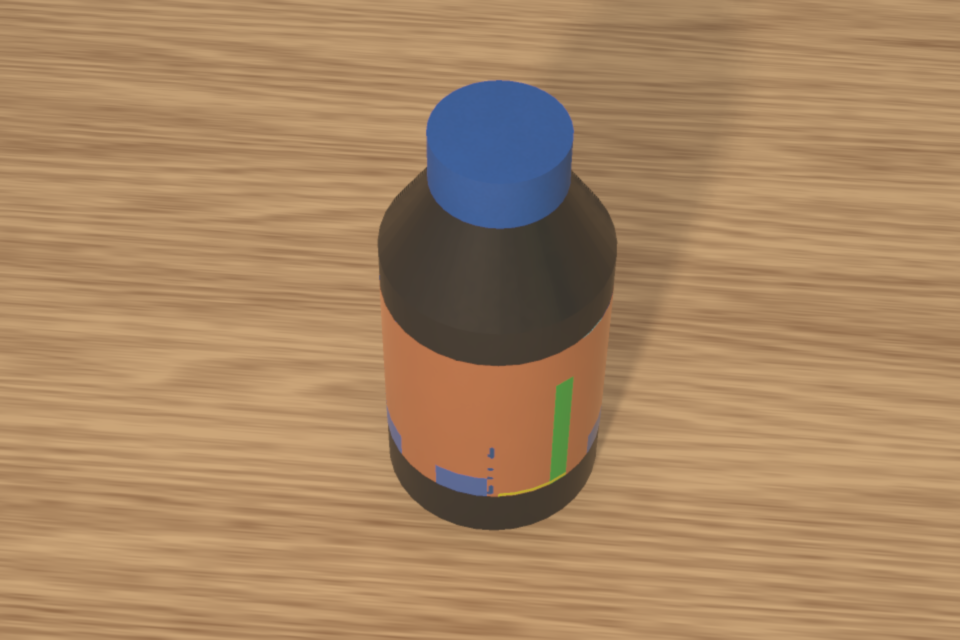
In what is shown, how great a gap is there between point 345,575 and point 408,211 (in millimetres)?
96

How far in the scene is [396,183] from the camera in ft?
1.60

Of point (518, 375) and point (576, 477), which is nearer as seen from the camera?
point (518, 375)

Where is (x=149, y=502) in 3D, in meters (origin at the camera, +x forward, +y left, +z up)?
(0.420, 0.081, -0.045)

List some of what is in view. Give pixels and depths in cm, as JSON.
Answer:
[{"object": "bottle", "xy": [495, 312], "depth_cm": 35.5}]

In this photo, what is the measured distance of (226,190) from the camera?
48.7cm

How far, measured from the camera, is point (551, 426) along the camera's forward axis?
38.8cm

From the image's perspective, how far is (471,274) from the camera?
1.160 feet

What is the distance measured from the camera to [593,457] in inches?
16.63

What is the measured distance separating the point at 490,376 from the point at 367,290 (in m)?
0.10

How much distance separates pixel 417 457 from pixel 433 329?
2.06 inches

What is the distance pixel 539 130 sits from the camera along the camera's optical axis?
1.141 ft

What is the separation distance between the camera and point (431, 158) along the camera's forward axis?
1.135 feet

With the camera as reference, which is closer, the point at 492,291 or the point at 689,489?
the point at 492,291

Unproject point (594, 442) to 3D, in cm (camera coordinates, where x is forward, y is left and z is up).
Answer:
(41.6, -2.8, -3.0)

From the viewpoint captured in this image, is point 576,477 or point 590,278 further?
point 576,477

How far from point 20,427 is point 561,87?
18.9 centimetres

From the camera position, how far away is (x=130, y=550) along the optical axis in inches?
16.19
